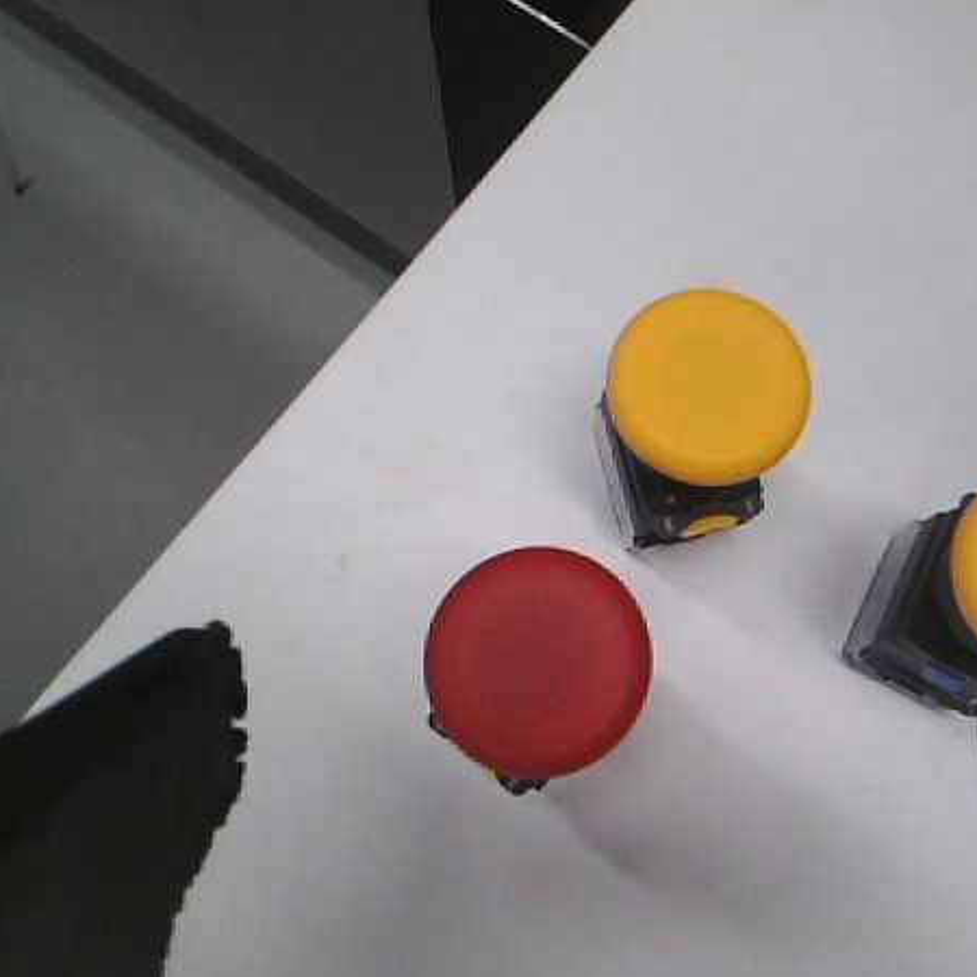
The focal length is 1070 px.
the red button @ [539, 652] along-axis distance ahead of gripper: 6 cm
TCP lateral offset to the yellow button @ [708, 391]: right by 2 cm
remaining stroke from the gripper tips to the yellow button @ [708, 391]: 9 cm
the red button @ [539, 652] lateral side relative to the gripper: left
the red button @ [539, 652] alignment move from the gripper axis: left by 1 cm / down by 2 cm
